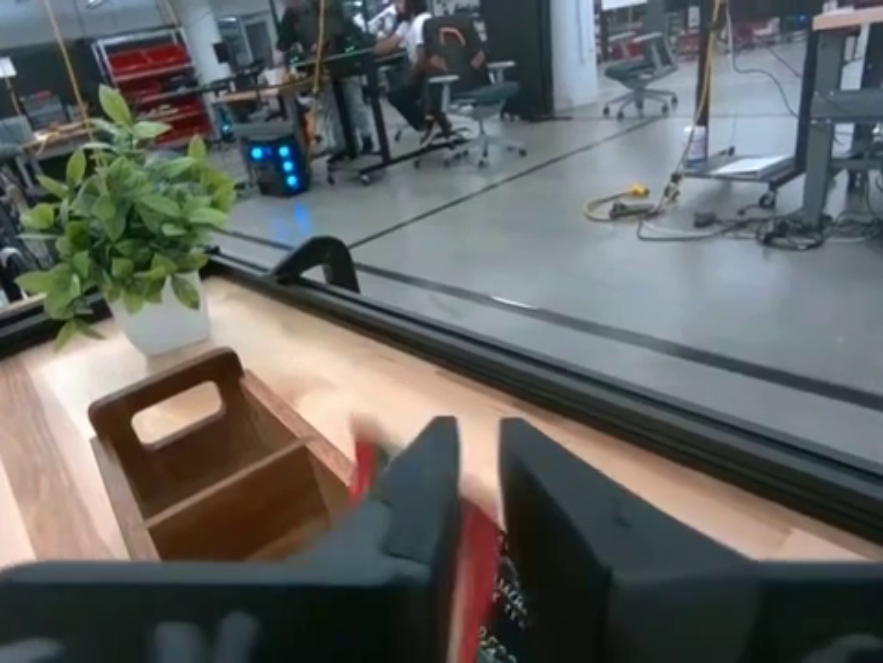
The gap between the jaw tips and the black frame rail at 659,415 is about nineteen centimetres.
